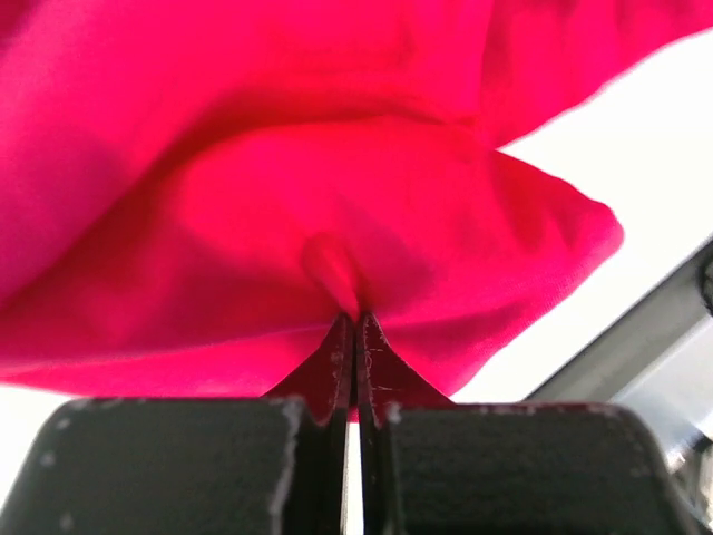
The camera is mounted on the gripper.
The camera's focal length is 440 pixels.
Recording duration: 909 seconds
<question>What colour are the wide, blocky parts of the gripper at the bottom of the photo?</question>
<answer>Dark grey or black</answer>
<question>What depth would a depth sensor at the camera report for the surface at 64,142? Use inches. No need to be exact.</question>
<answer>Roughly 5in from the viewpoint.</answer>
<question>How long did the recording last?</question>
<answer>909 seconds</answer>
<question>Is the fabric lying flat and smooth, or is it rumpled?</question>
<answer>The fabric is rumpled, with soft folds and creases.</answer>
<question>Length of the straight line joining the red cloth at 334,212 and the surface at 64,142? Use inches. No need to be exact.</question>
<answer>The distance is about 3in.</answer>
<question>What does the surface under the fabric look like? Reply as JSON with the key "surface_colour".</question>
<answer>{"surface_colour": "white"}</answer>
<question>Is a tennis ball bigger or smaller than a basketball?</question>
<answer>A tennis ball is smaller than a basketball.</answer>
